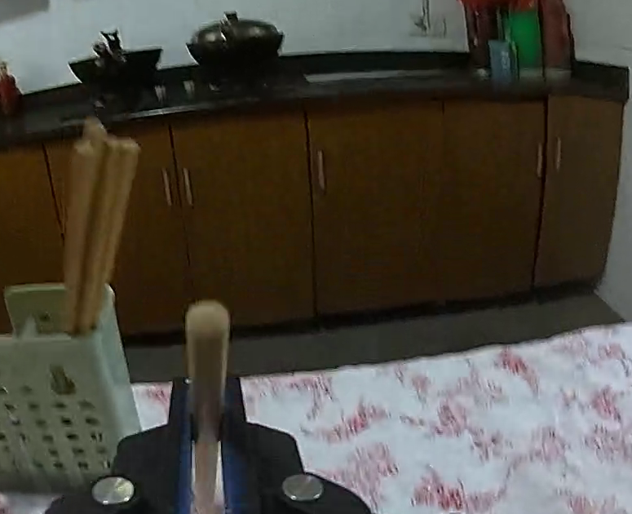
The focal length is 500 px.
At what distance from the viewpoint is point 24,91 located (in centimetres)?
168.1

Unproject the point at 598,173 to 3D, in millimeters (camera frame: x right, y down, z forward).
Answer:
(1039, -296, 1588)

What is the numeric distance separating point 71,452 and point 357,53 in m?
1.85

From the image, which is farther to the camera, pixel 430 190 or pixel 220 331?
pixel 430 190

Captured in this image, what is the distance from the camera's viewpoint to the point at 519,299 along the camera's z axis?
1.81 metres

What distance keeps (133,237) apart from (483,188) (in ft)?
3.63

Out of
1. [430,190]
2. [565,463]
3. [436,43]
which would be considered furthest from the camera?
[436,43]

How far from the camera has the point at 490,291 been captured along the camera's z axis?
1.71 metres

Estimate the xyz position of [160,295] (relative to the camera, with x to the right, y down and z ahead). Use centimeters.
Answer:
(-48.5, 12.2, 151.4)

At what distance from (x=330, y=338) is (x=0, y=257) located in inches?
43.70

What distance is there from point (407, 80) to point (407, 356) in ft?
2.88

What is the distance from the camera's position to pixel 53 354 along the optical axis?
0.25 m

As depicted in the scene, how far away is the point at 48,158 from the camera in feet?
4.21

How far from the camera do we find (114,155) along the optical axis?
0.18 m

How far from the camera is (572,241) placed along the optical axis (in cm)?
167.8

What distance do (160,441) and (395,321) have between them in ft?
5.45

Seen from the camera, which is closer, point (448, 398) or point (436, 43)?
point (448, 398)

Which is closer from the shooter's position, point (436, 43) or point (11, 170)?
point (11, 170)

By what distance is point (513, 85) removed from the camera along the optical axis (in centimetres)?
146.8

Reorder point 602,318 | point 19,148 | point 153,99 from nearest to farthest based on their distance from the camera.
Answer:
1. point 19,148
2. point 153,99
3. point 602,318

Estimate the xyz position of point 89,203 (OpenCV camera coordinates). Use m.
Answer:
(-0.096, -0.024, 0.198)

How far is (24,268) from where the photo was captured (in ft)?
4.58

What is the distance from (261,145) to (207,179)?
7.20 inches
